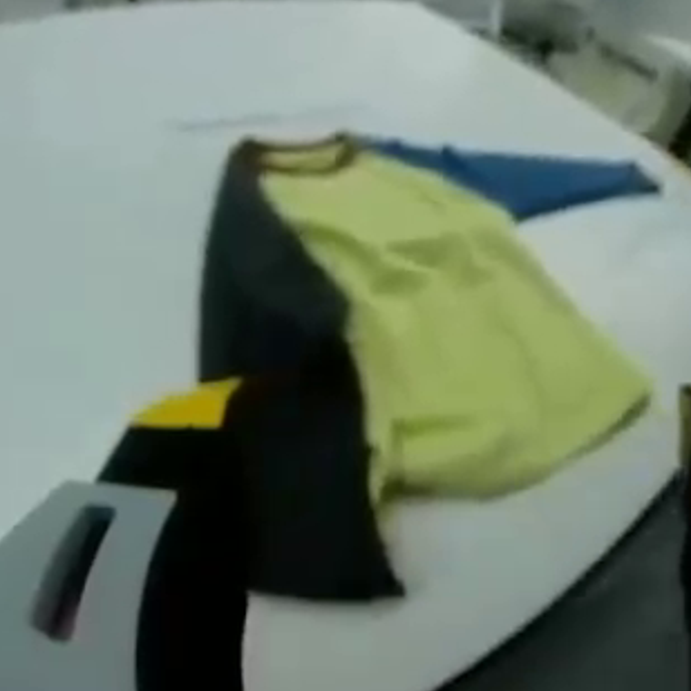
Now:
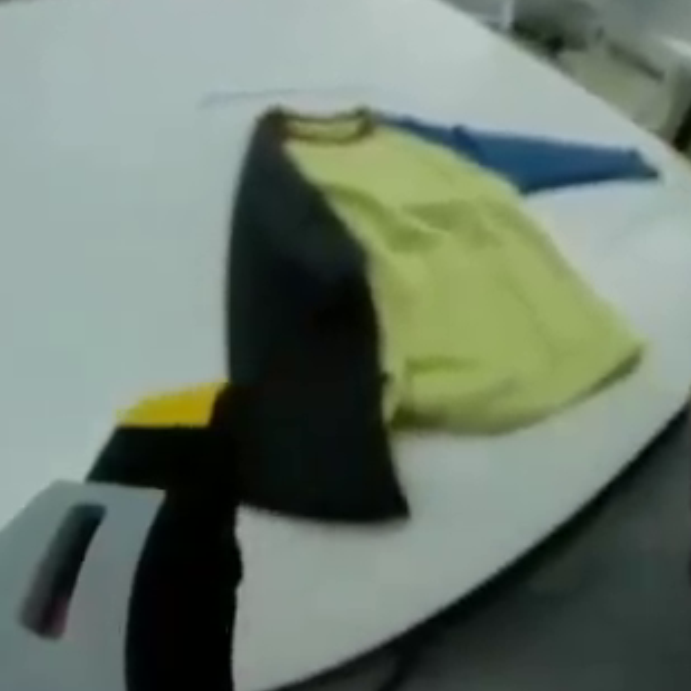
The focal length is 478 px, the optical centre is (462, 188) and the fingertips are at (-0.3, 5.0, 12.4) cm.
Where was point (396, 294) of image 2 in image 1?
[380, 346]
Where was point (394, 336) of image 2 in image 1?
[379, 397]
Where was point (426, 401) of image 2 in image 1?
[416, 470]
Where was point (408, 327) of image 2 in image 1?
[393, 384]
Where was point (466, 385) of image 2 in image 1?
[459, 447]
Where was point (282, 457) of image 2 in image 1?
[266, 531]
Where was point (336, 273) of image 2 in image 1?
[314, 324]
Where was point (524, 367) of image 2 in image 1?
[520, 420]
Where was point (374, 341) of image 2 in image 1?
[358, 404]
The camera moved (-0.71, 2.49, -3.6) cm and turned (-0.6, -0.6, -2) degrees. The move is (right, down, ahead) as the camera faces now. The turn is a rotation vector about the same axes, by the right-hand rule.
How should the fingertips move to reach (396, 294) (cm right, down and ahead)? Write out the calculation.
In image 1: (380, 346)
Lens distortion: too large to triangulate
Depth: about 36.1 cm
Right of the camera: about -5.0 cm
Down from the camera: about 8.2 cm
Offset = (right, down, depth) - fingertips = (-5.0, 8.2, 36.1) - (-0.3, 5.0, 12.4) = (-4.7, 3.2, 23.7) cm
Between the fingers? no
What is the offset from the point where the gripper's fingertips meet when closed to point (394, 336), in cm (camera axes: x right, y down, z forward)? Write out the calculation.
In image 1: (379, 397)
Lens distortion: too large to triangulate
Depth: about 32.3 cm
Right of the camera: about -4.8 cm
Down from the camera: about 10.4 cm
Offset = (right, down, depth) - fingertips = (-4.8, 10.4, 32.3) - (-0.3, 5.0, 12.4) = (-4.5, 5.4, 19.9) cm
Between the fingers? no
